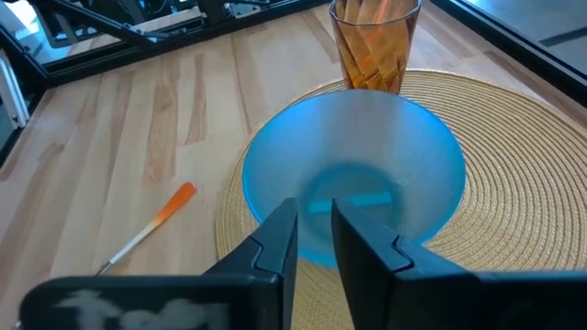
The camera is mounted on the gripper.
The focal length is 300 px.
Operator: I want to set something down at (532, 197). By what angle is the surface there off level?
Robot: 2°
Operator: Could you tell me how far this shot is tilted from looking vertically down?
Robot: 40°
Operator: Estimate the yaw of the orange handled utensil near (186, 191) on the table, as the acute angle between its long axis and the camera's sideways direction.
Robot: 54°
